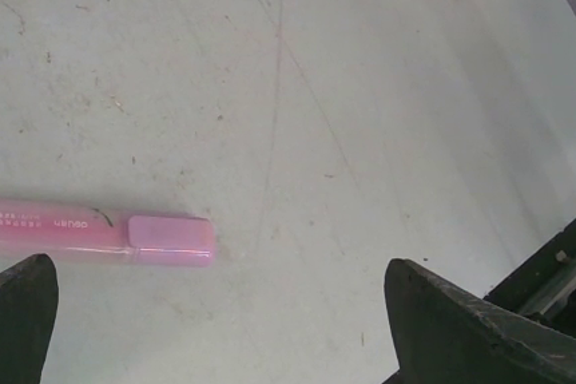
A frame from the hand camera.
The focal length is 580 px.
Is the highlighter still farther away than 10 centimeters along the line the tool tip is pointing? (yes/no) No
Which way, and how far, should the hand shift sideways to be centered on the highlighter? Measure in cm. Left by 5.9 centimeters
